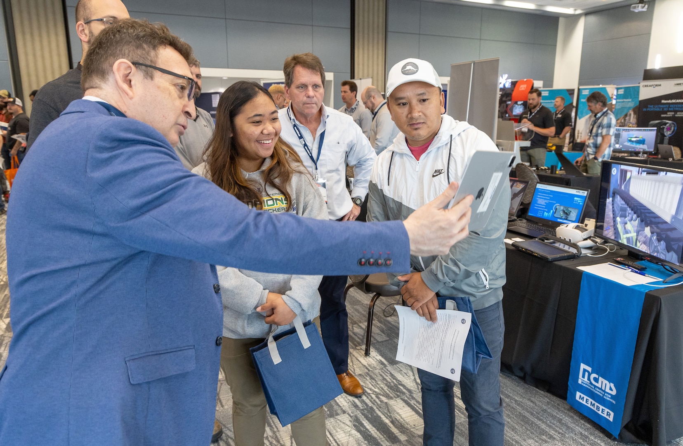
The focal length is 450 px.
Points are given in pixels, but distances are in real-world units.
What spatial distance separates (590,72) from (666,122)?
6.24m

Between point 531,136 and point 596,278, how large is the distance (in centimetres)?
583

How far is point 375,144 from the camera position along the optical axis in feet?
18.7

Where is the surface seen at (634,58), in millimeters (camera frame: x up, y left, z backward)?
(4074, -7245, -11031)

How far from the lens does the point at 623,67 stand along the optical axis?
37.0 feet

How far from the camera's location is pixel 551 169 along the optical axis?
17.6 feet

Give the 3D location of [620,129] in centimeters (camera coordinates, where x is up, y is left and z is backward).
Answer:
(139, -413, -662)

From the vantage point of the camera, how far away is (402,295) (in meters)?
1.71

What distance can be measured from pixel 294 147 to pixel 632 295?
179cm

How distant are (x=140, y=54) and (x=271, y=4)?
9.24 metres

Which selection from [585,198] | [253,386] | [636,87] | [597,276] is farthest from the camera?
[636,87]

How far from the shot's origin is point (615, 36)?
11.4 meters

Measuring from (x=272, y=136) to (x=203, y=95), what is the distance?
7515 mm

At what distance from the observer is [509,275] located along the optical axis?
257 cm

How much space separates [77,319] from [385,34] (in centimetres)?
1050

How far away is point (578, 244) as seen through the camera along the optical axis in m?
2.41

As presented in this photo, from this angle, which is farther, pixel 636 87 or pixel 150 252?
pixel 636 87

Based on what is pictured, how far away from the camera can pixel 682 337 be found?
1.88m

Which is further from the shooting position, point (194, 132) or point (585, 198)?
point (585, 198)

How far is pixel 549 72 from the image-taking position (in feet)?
40.9

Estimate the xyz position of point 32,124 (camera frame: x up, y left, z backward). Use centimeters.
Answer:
(34, 108, -156)

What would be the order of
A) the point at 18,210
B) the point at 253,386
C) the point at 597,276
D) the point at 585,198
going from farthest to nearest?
the point at 585,198 → the point at 597,276 → the point at 253,386 → the point at 18,210

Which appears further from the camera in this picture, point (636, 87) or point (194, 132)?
point (636, 87)
